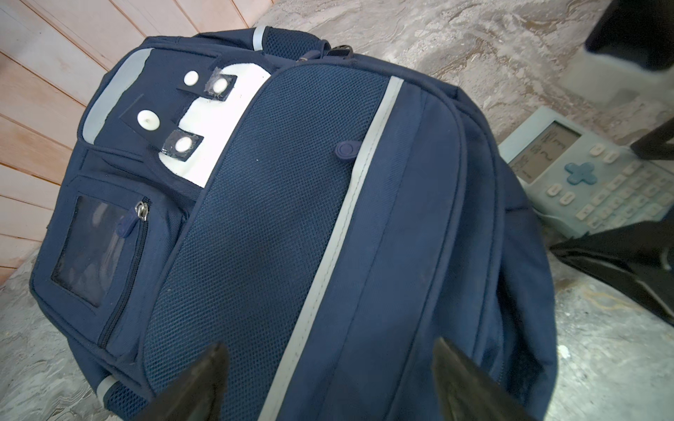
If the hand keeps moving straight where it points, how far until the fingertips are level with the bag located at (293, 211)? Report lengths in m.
0.074m
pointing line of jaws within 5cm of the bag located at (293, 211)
yes
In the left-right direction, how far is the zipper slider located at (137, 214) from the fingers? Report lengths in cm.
left: 15.0cm
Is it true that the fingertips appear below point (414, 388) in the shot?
no
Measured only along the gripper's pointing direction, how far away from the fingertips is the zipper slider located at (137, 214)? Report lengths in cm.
10.7cm
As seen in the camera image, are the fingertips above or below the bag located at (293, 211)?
below
